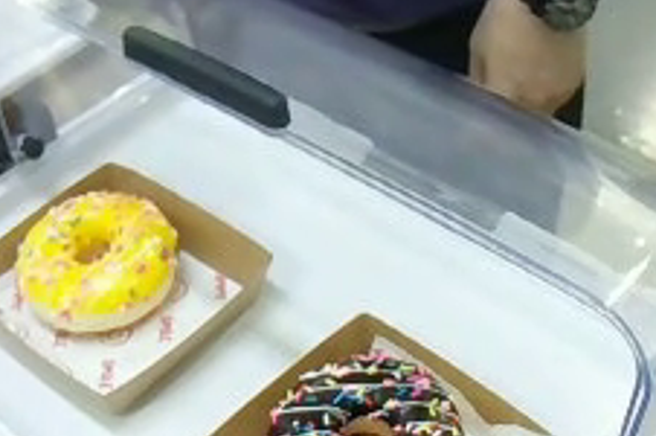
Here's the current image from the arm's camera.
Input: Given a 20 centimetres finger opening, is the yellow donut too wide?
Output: No.
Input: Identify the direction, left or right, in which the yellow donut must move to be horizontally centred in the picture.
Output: Right.
